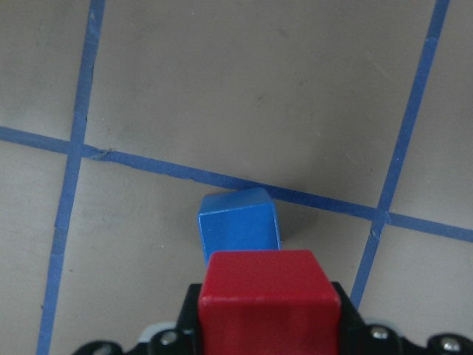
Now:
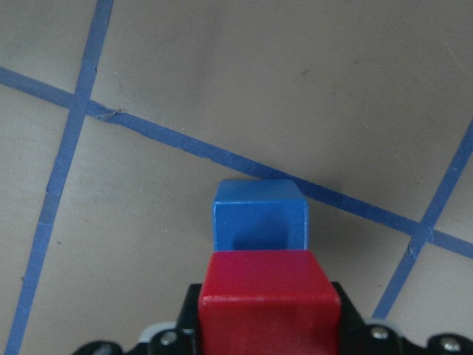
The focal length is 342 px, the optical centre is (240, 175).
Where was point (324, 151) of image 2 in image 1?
[286, 159]
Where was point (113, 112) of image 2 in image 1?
[105, 151]
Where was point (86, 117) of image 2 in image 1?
[83, 159]
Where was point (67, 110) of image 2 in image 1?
[66, 155]
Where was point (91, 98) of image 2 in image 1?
[85, 143]
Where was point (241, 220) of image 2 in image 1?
[222, 226]
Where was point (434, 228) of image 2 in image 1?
[390, 211]
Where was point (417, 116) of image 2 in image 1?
[358, 120]
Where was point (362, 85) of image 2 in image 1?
[309, 101]
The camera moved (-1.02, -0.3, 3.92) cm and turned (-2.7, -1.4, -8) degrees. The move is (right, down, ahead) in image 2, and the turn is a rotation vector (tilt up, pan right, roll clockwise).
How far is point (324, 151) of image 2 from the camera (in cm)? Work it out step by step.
Match in image 1: (286, 159)
Lens distortion: small
Corrected for the turn = (286, 159) rotated by (2.7, 1.4, 8) degrees = (298, 150)
Shift in x = 298 - 324 = -26 px
Pixels from centre = 298 - 240 = 58 px
Depth = (focal length · move right - pixels from centre · move ahead) / shift = (342 · (-1.02) - 58 · 3.92) / (-26) = (-348.84 - 227.36) / (-26) = -576.2 / (-26) = 22.2 cm
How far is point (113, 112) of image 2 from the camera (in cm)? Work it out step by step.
Match in image 1: (105, 151)
Lens distortion: small
Corrected for the turn = (105, 151) rotated by (2.7, 1.4, 8) degrees = (120, 117)
Shift in x = 120 - 113 = 7 px, too small to triangulate
Estimated depth ≈ 21.3 cm
